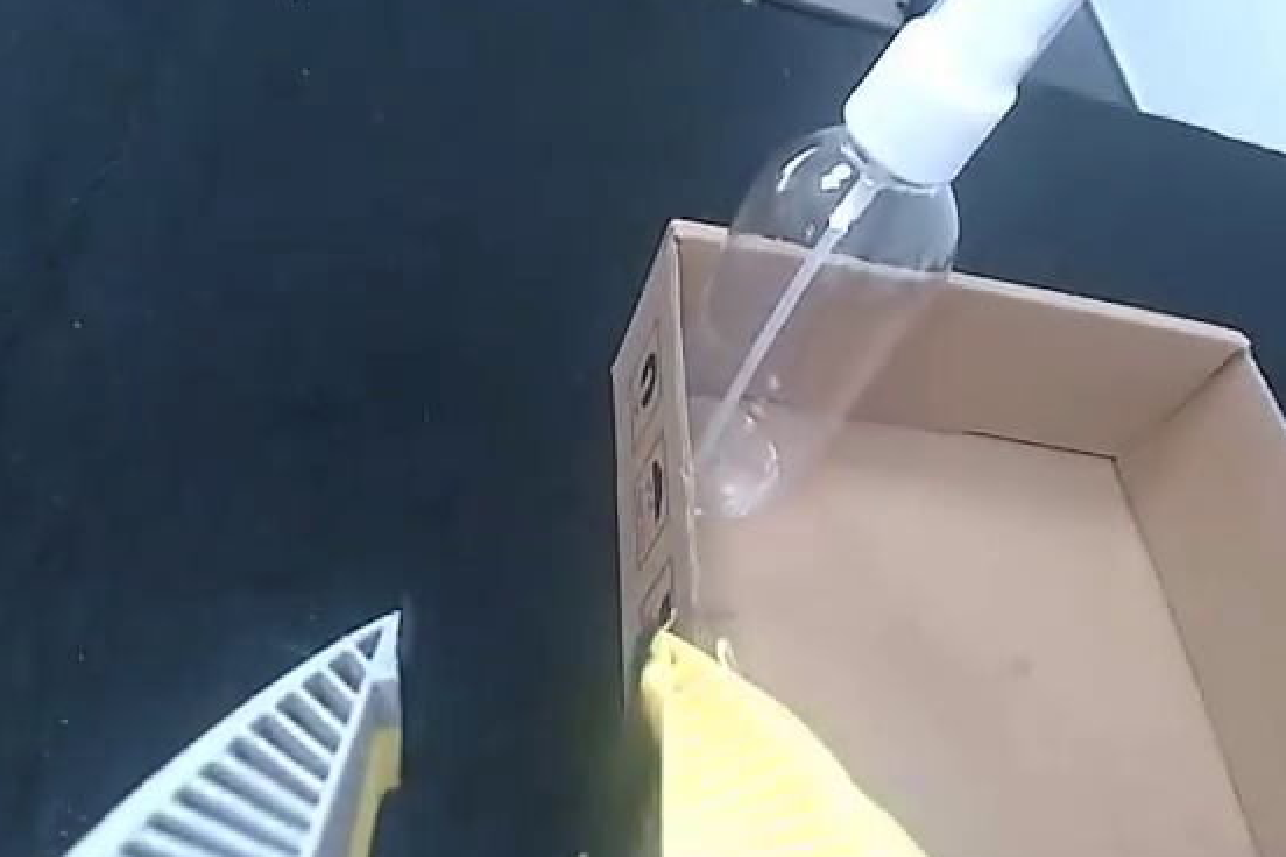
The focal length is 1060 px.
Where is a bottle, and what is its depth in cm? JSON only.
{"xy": [839, 245], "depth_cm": 19.3}
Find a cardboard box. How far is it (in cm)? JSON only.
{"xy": [1021, 599], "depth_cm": 27.5}
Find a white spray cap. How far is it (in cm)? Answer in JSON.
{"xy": [937, 91], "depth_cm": 16.9}
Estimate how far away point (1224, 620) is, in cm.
26.6
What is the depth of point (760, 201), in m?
0.204
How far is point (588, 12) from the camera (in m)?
0.387
